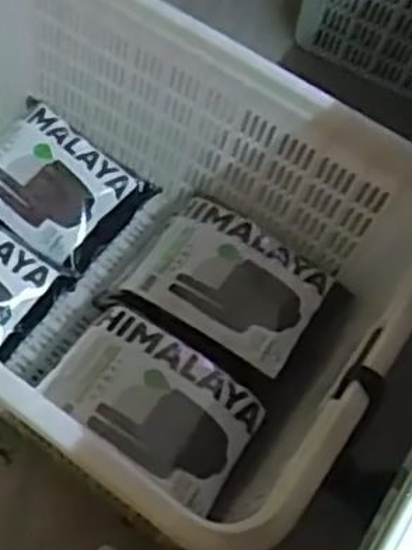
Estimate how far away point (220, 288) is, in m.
1.204
